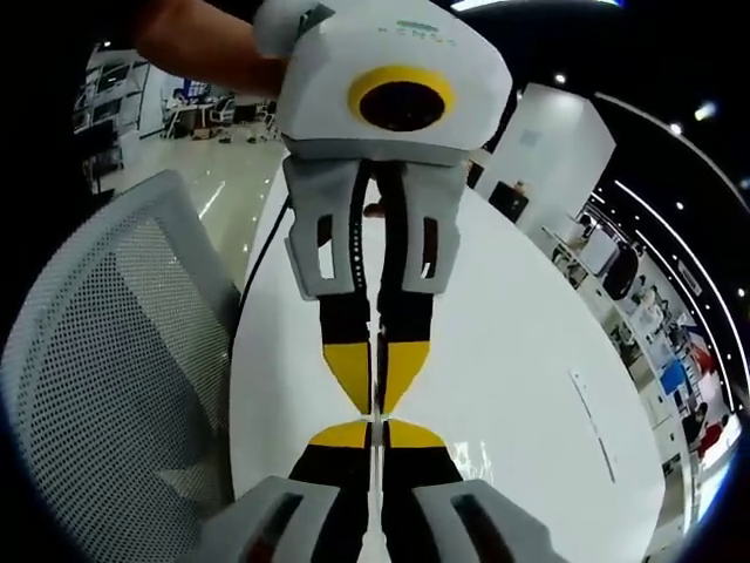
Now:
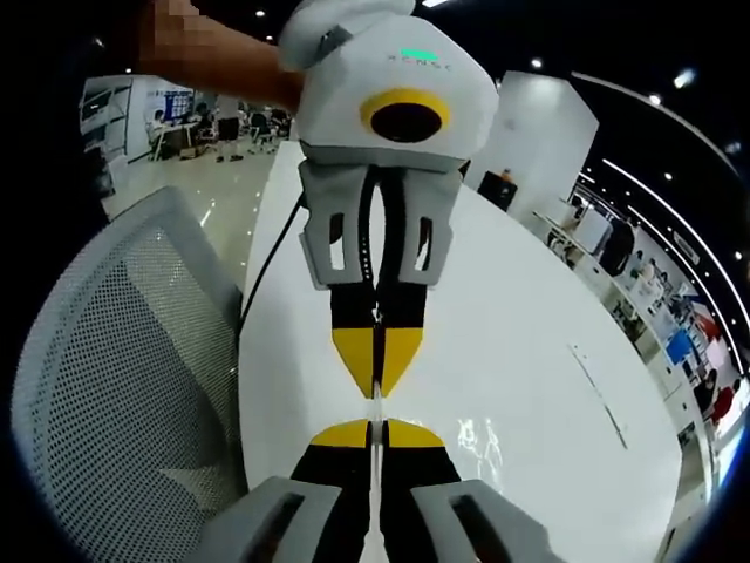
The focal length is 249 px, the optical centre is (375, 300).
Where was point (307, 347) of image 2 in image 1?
[304, 354]
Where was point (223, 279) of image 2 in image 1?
[217, 273]
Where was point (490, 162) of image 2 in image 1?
[503, 172]
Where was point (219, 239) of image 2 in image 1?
[220, 227]
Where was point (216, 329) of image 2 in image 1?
[208, 326]
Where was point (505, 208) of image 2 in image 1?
[514, 219]
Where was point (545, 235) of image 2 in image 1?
[551, 250]
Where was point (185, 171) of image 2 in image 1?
[197, 151]
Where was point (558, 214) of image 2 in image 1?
[566, 231]
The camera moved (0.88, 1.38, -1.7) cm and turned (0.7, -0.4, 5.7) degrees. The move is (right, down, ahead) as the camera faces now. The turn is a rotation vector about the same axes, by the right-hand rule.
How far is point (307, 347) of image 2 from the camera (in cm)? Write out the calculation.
Same point in image 1: (304, 354)
Lens distortion: small
Without the rotation = (304, 354) rotated by (-0.7, 0.4, -5.7) degrees = (312, 364)
Disparity in y = 364 - 347 = 17 px
Pixels from centre = 364 - 300 = 64 px
Depth = (focal length * move down - pixels from centre * move ahead) / disparity = (249 * 1.38 - 64 * (-1.7)) / 17 = (343.62 - (-108.8)) / 17 = 452.42 / 17 = 26.6 cm
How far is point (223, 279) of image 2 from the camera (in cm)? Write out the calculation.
Same point in image 1: (217, 273)
Lens distortion: too large to triangulate
Depth by eye ~ 27.7 cm
